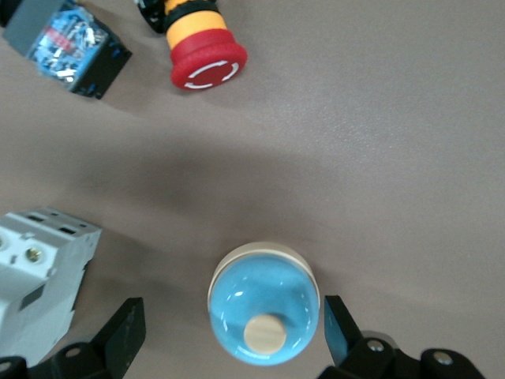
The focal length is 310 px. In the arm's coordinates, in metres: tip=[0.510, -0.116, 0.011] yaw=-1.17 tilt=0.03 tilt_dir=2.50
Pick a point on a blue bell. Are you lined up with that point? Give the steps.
Blue bell: at (263, 314)
Spot straight below the gripper: (234, 301)
Error right in the picture ≈ 0.016 m
Error up in the picture ≈ 0.004 m
Picture right, in the arm's axes = (cos(yaw), sin(yaw)) = (cos(-1.17), sin(-1.17)) = (0.390, -0.921)
Picture up, in the arm's axes = (-sin(yaw), cos(yaw)) = (0.921, 0.390)
Move = error right * picture right + error up * picture up = 0.016 * (0.390, -0.921) + 0.004 * (0.921, 0.390) = (0.010, -0.013) m
Target = tip + move = (0.510, -0.116) + (0.010, -0.013) = (0.520, -0.129) m
Length of the move = sqrt(0.010^2 + (-0.013)^2) = 0.016 m
Lined up (within 0.02 m)? 0.016 < 0.02, so yes
